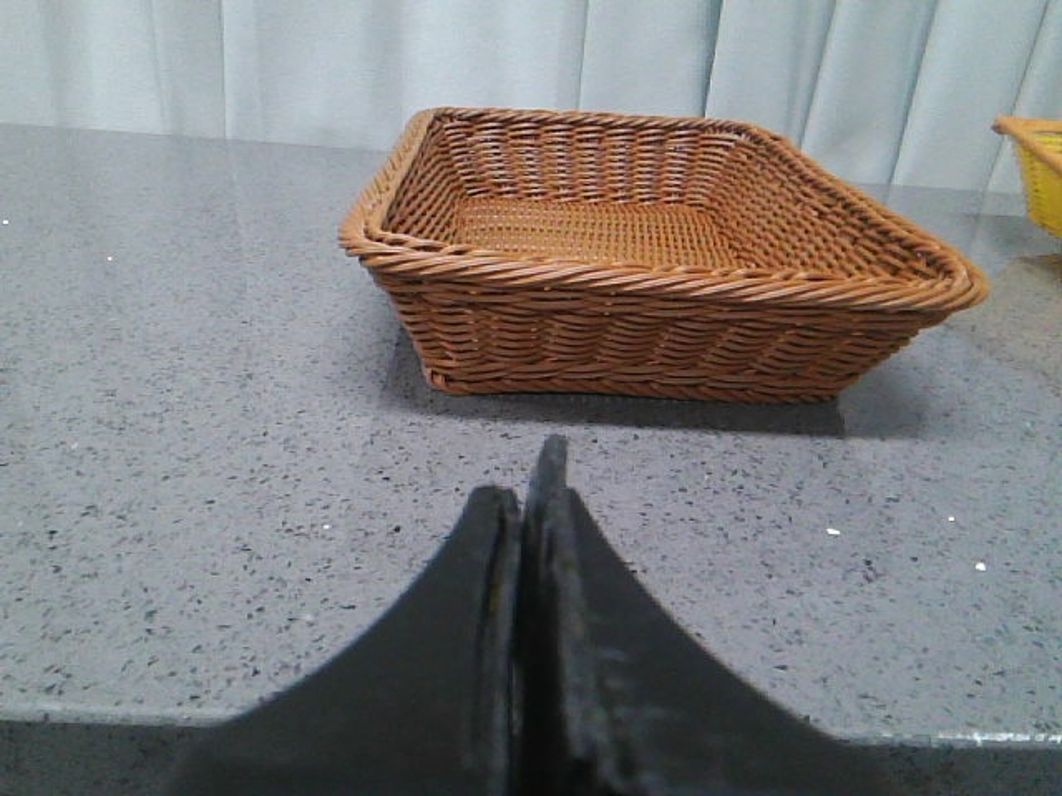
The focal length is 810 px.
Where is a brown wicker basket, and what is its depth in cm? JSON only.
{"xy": [790, 294], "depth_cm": 27.7}
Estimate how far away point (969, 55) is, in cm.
72.6
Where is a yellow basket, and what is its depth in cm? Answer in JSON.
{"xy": [1037, 158], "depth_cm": 54.9}
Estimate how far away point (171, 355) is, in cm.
34.3
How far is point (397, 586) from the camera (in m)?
0.225
